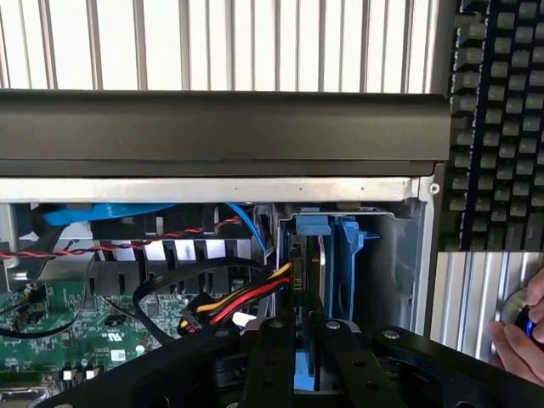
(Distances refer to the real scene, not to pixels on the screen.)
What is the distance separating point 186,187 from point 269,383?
0.094 m

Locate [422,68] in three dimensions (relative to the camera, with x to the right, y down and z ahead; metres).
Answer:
(0.143, -0.132, 0.313)

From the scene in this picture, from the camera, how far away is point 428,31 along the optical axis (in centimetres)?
30.8

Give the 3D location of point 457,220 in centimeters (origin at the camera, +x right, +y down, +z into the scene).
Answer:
(17.2, 1.2, 30.8)

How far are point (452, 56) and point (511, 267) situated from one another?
0.740ft

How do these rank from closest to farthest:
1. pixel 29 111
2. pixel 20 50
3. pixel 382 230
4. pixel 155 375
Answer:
pixel 155 375, pixel 29 111, pixel 382 230, pixel 20 50

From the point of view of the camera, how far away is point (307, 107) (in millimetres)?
145

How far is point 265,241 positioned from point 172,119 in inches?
4.19

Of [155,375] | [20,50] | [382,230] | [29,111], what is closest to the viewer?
[155,375]

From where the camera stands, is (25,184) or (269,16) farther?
(269,16)

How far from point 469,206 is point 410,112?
19.9 centimetres

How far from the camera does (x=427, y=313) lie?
0.164m

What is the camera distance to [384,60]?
1.024ft

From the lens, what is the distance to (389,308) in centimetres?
20.5

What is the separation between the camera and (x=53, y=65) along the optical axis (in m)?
0.298

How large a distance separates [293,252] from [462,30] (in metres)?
0.254

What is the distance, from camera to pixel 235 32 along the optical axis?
0.302m

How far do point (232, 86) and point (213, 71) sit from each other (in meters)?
0.021

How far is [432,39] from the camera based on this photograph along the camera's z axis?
30.8 cm

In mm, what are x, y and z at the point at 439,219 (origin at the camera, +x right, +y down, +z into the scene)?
(79, 6, 157)

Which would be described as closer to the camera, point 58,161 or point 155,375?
point 155,375

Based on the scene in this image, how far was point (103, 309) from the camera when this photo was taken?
315 mm

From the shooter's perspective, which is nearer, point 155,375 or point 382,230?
point 155,375
